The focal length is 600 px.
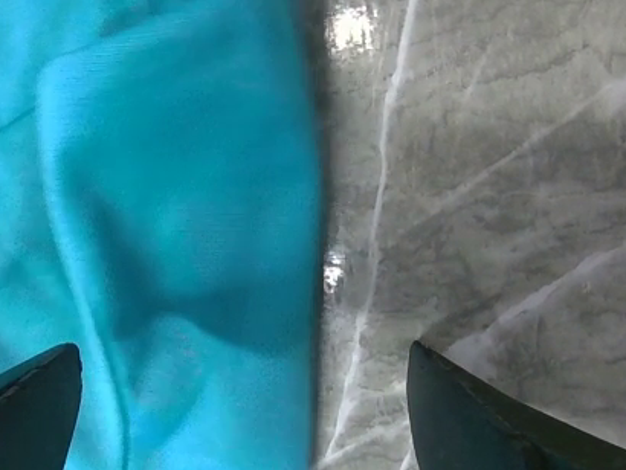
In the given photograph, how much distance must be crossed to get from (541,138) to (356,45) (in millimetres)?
42

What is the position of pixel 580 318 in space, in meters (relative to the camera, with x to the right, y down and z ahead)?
(0.059, 0.019, 0.136)

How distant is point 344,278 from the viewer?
149 millimetres

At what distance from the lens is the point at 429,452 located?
0.127m

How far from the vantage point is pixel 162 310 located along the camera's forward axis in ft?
0.494

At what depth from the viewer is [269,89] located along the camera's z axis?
0.128 meters

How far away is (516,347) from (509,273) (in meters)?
0.019

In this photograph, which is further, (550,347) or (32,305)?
(32,305)

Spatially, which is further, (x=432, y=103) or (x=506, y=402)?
(x=432, y=103)

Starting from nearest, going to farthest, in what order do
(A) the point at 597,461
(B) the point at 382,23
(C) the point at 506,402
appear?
(A) the point at 597,461, (C) the point at 506,402, (B) the point at 382,23

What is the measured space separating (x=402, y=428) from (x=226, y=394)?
0.048 meters

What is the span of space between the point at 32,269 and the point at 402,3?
0.117m

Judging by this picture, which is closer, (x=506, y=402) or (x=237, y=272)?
(x=506, y=402)

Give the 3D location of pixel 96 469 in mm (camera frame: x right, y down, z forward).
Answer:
(-68, 73, 178)

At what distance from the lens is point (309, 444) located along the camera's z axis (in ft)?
0.547

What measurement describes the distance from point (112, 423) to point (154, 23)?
11.1 centimetres

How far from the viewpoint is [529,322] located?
0.457ft

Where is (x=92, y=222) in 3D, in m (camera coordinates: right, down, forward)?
(-0.053, -0.003, 0.141)

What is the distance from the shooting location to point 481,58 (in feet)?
0.409

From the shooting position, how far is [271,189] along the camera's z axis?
0.137 meters

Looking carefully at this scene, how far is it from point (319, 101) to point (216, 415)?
0.086 meters

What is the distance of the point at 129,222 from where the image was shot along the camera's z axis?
14.2 cm

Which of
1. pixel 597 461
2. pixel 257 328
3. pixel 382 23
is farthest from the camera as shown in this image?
pixel 257 328
